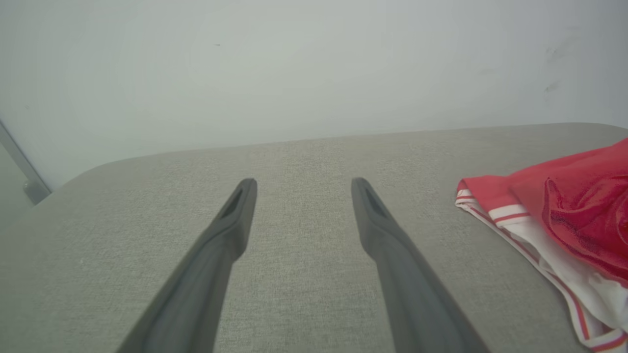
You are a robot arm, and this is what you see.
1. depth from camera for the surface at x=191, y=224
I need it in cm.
26.7 cm
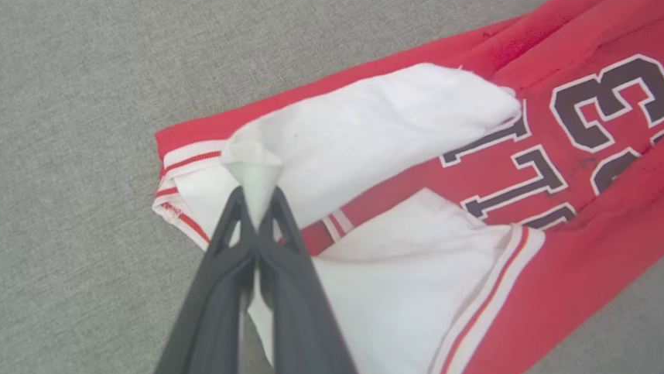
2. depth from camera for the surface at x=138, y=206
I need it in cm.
19.7 cm
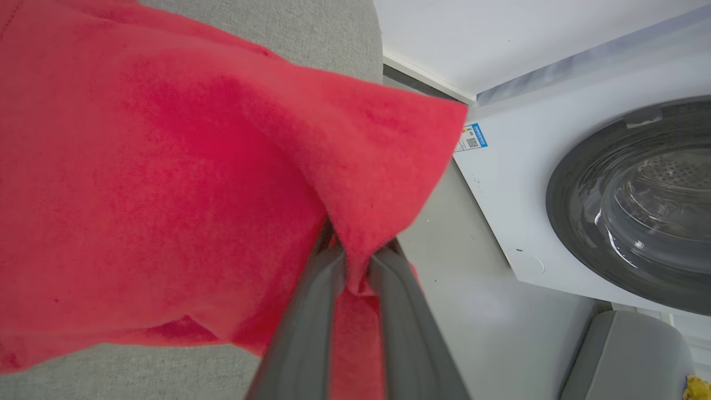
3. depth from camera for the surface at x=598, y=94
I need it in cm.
39.0 cm
